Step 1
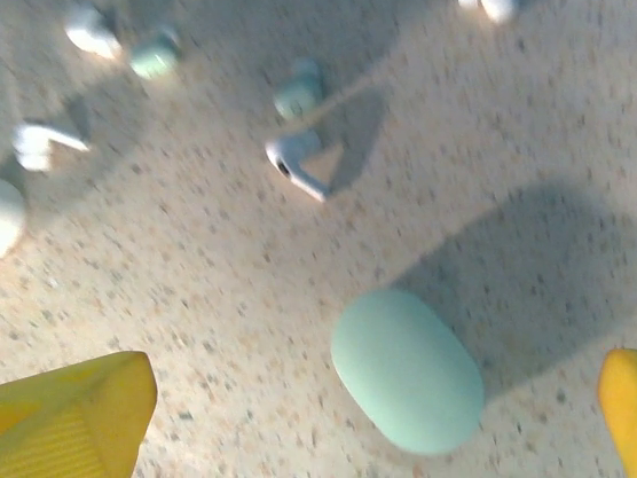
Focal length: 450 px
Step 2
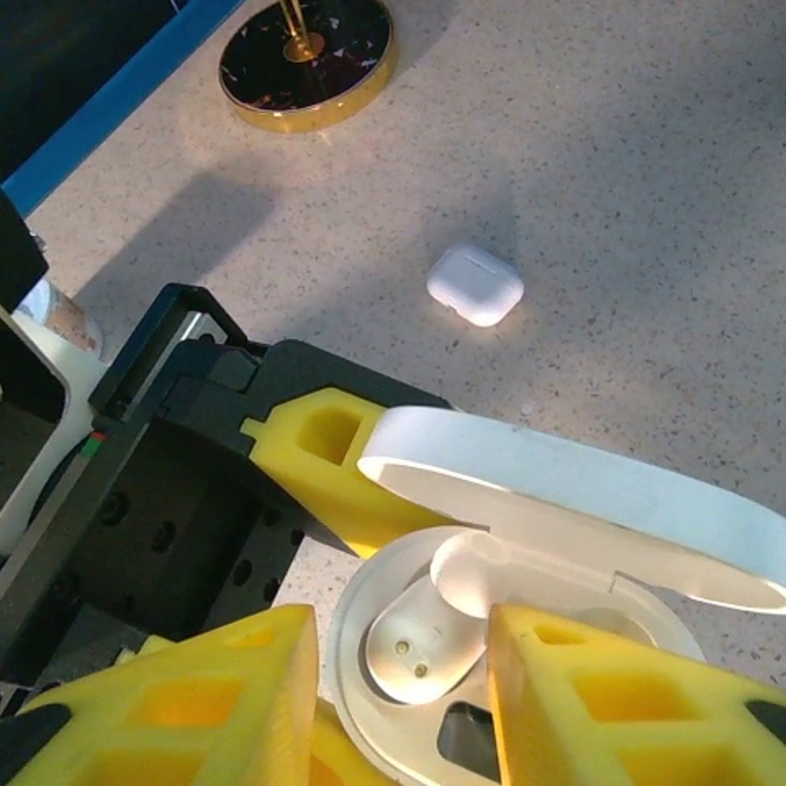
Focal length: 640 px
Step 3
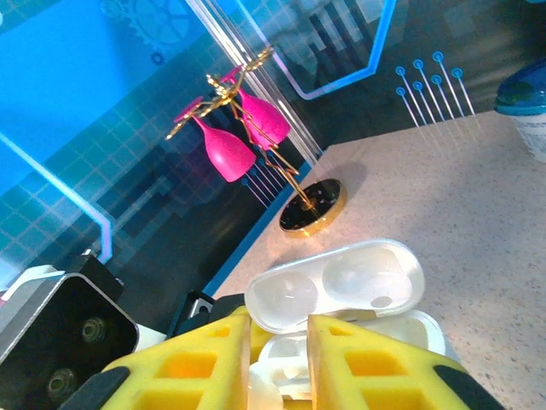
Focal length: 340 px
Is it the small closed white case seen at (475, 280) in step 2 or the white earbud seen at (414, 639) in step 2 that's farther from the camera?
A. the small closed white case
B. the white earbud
A
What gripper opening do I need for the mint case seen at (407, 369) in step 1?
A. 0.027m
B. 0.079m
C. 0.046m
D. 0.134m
C
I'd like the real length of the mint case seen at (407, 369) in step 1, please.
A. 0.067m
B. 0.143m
A
